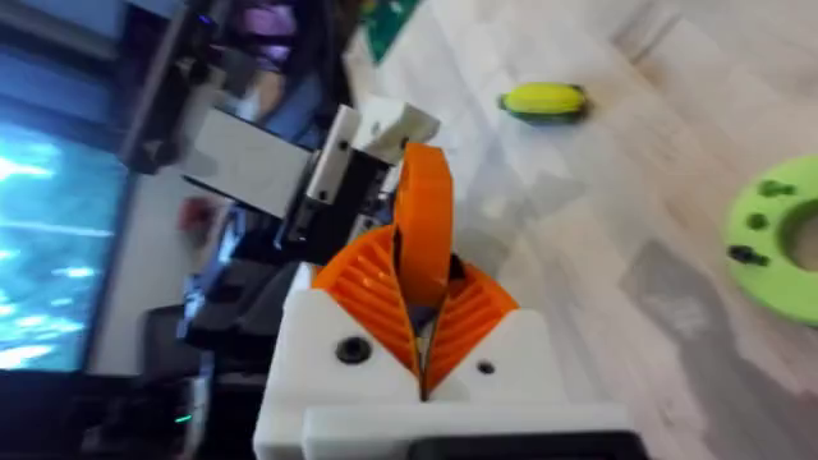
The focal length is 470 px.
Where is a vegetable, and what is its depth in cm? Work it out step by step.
Pixel: (545, 101)
Edges: (543, 82), (543, 124)
Span in the image = 124 − 82 = 42 px
Real span ≈ 3.7 cm
Depth = focal length × real span ÷ span in the image = 470 × 3.7 ÷ 42 = 41.4 cm
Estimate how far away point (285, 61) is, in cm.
156.0
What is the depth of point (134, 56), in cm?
183.8
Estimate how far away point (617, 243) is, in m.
0.342
